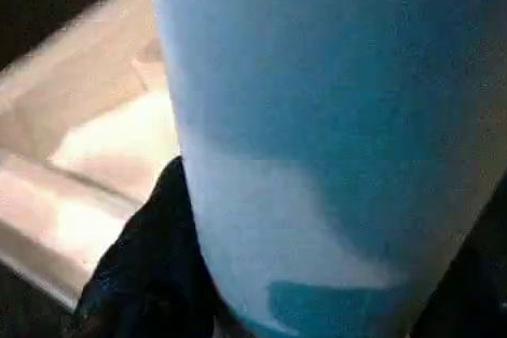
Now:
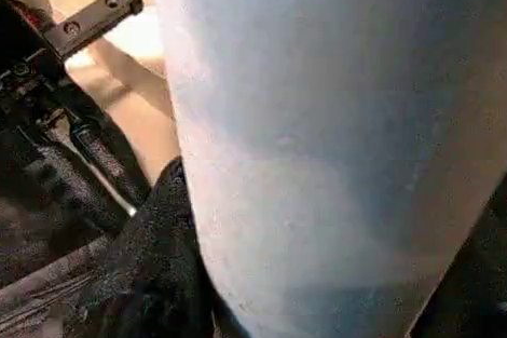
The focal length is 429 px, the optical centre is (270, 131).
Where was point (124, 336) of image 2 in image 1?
on the gripper
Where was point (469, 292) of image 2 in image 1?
on the gripper
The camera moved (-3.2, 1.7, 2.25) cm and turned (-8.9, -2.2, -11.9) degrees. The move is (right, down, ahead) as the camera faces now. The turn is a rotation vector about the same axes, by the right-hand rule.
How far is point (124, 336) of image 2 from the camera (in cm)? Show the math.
Match in image 1: it moves with the camera, so can't triangulate
Estimated depth ≈ 5.8 cm
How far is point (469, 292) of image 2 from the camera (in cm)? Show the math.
Match in image 1: it moves with the camera, so can't triangulate
Estimated depth ≈ 7.4 cm
